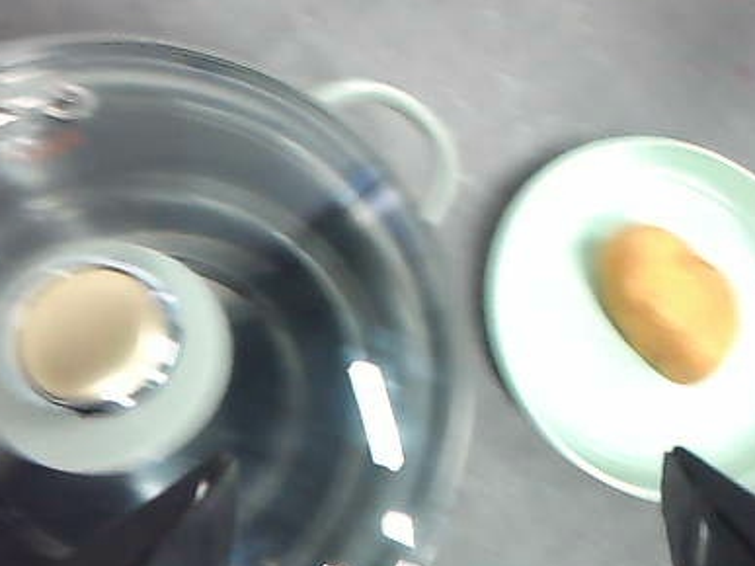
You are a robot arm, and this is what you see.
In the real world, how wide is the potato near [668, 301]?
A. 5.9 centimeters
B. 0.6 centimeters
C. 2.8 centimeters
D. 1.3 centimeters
A
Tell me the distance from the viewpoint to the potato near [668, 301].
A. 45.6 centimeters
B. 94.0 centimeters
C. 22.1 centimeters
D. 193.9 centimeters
A
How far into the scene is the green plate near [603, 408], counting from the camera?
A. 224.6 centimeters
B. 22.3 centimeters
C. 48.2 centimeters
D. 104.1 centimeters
C
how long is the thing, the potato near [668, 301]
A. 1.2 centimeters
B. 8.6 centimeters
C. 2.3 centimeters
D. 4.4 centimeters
B
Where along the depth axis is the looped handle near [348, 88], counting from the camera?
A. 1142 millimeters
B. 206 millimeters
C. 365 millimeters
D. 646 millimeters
C
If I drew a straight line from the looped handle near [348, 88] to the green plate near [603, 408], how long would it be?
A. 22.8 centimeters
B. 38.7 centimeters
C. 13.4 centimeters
A
